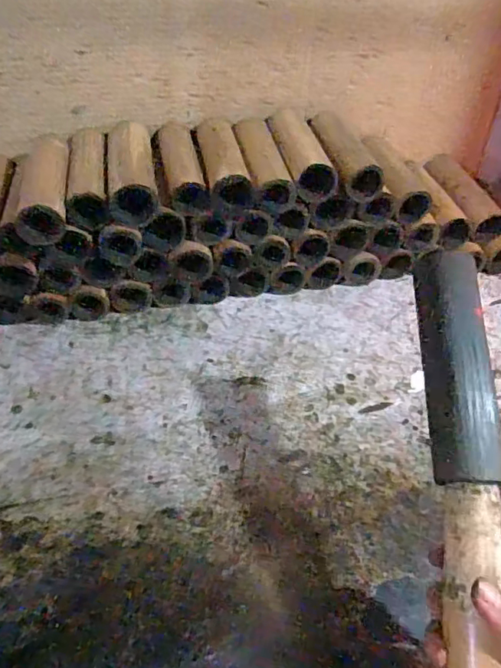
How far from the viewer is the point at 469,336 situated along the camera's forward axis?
396mm

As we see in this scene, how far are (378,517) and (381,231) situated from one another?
391 mm

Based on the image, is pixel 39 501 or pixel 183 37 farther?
pixel 183 37

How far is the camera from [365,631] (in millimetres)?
446

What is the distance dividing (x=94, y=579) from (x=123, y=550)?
35 millimetres

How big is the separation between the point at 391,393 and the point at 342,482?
0.139m

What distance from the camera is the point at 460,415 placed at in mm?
369

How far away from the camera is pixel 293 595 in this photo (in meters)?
0.467

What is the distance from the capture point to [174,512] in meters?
0.524

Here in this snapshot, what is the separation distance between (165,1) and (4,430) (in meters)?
0.568

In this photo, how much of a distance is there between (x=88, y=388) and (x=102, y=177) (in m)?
0.256

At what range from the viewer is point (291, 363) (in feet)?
2.201

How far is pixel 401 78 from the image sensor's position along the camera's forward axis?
0.776 m

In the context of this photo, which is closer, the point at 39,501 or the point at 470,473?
the point at 470,473

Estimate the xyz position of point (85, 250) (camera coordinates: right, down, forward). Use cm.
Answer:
(-20.5, -10.4, 65.2)

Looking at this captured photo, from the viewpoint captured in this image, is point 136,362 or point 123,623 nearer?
point 123,623

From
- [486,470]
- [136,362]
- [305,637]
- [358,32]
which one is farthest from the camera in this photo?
[358,32]

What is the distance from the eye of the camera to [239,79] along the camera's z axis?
0.738 m

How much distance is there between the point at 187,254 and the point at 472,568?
0.497 m

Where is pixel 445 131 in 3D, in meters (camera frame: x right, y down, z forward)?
(0.303, -0.315, 0.814)

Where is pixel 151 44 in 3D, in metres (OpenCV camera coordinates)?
(-0.131, -0.384, 0.694)

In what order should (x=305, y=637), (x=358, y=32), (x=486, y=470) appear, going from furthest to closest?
(x=358, y=32) > (x=305, y=637) > (x=486, y=470)

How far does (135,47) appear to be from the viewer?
2.272 feet
